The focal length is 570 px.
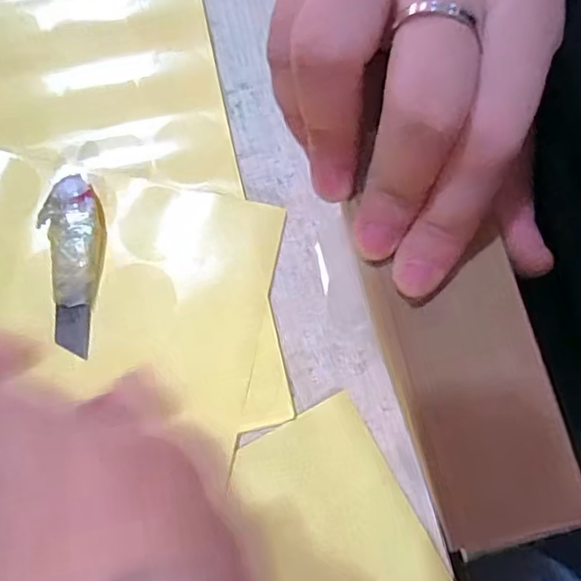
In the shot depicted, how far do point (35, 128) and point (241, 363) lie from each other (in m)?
0.185

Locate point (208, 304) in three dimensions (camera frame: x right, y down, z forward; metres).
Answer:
(-0.046, 0.008, 0.322)

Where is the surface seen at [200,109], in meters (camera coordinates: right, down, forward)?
(-0.055, -0.110, 0.350)

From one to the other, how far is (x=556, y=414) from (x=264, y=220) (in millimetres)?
206

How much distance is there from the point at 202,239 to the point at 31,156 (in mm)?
113

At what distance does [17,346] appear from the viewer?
15.4 centimetres

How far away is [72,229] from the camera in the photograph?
317 mm

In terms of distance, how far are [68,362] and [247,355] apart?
98 millimetres

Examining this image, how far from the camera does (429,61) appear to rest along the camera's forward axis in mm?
133

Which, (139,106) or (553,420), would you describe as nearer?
(553,420)

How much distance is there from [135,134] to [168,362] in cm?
14.0

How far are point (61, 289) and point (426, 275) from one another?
0.222 metres

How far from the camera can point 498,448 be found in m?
0.165

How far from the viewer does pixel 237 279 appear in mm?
326

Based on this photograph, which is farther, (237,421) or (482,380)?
(237,421)

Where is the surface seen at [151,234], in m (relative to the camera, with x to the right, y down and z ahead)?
(-0.081, -0.032, 0.333)

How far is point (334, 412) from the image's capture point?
312 mm

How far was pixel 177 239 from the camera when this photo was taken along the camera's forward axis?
332mm

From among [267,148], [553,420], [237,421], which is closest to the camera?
[553,420]

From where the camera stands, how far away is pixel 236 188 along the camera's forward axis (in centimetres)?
33.7

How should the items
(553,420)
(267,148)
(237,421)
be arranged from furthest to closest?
(267,148), (237,421), (553,420)

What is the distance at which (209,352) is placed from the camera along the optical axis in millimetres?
316
